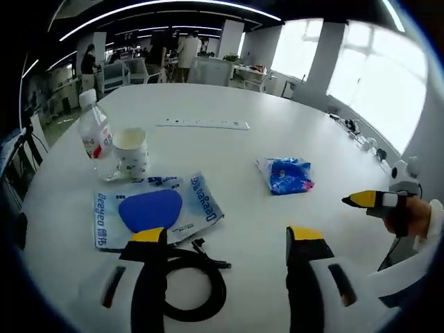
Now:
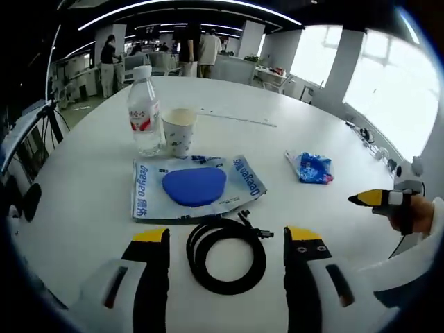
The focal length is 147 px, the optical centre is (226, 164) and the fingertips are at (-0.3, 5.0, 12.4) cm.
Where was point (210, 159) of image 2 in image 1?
[166, 180]
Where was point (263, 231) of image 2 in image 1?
[219, 261]
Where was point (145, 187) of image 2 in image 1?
[104, 216]
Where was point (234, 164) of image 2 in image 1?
[192, 184]
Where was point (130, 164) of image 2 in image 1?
[90, 193]
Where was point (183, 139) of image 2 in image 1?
[135, 162]
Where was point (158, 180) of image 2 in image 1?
[115, 208]
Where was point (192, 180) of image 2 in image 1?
[147, 206]
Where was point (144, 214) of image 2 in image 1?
[105, 244]
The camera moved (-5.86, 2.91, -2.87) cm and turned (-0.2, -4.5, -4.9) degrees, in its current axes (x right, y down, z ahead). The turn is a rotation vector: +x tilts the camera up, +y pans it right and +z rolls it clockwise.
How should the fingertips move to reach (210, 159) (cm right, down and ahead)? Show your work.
Match in image 1: (166, 180)
Lens distortion: too large to triangulate
Estimated depth ≈ 28.7 cm
Right of the camera = (x - centre x) * depth / focal length = (210 - 226) * 28.7 / 147 = -3.1 cm
Down from the camera = (y - centre y) * depth / focal length = (159 - 164) * 28.7 / 147 = -1.0 cm
From the fingertips = (right, down, depth) - fingertips = (-3.1, -1.0, 28.7) - (-0.3, 5.0, 12.4) = (-2.8, -6.0, 16.3) cm
Would closing now pinch that exact spot? no
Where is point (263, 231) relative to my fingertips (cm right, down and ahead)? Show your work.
Match in image 1: (219, 261)
Lens distortion: too large to triangulate
Estimated depth ≈ 18.8 cm
Right of the camera ≈ 5.2 cm
Down from the camera ≈ 9.4 cm
From the fingertips = (right, down, depth) - fingertips = (5.2, 9.4, 18.8) - (-0.3, 5.0, 12.4) = (5.5, 4.4, 6.4) cm
Would closing now pinch that exact spot? no
